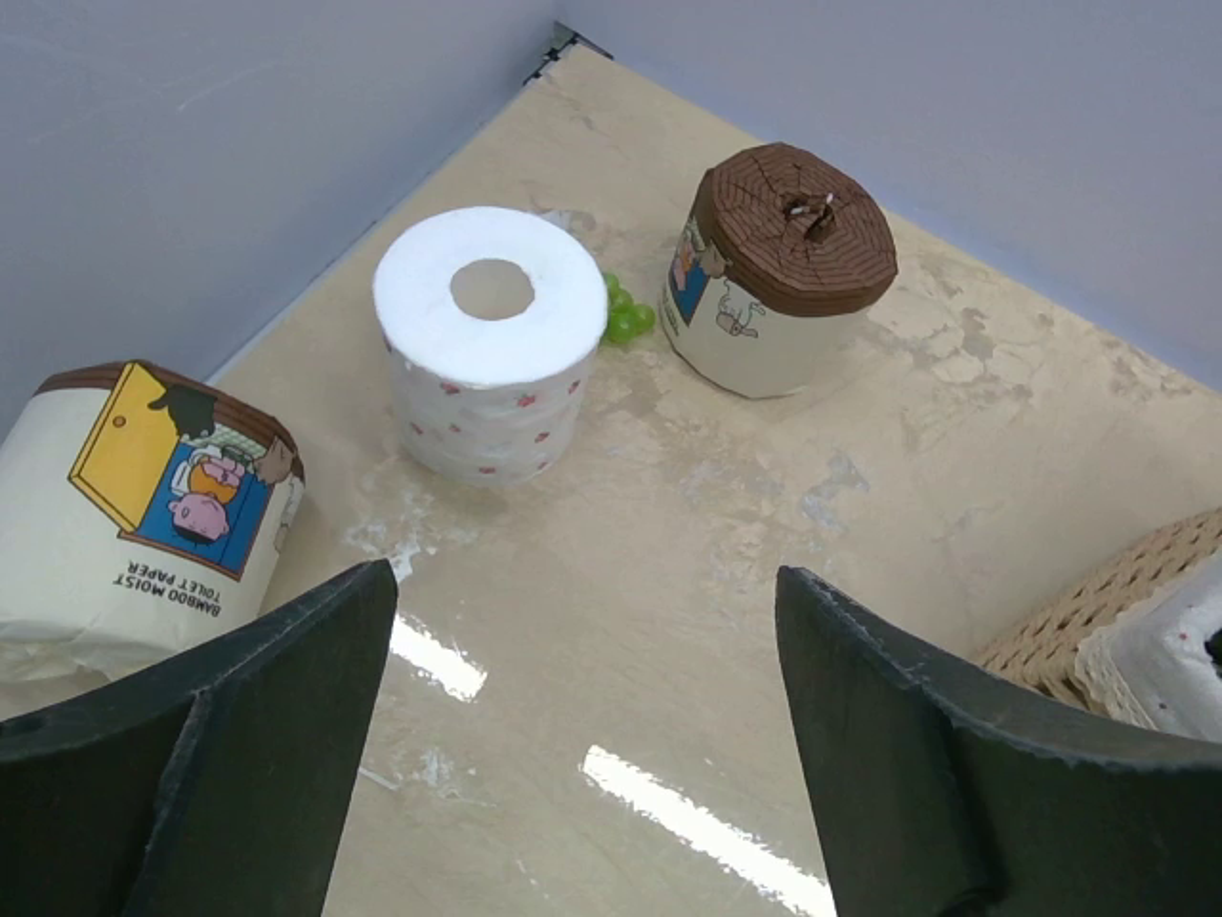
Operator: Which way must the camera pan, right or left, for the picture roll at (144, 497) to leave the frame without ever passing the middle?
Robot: right
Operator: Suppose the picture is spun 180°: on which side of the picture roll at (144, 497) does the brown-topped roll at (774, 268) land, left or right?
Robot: left
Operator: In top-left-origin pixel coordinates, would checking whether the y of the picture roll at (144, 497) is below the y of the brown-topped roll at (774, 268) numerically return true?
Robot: no
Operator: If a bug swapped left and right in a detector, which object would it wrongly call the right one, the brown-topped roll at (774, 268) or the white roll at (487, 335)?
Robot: the white roll
